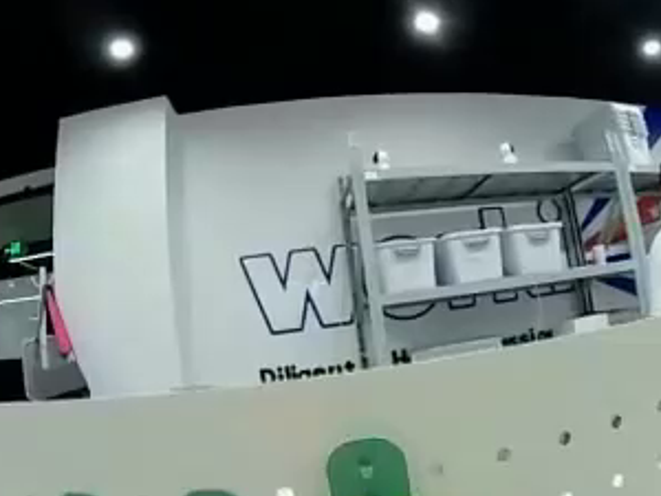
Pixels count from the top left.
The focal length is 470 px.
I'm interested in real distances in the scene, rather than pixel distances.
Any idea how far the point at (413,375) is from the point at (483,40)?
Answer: 10.3 feet
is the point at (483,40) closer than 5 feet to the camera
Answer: no
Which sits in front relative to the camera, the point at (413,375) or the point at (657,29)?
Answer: the point at (413,375)
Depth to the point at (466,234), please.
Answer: 6.9 feet
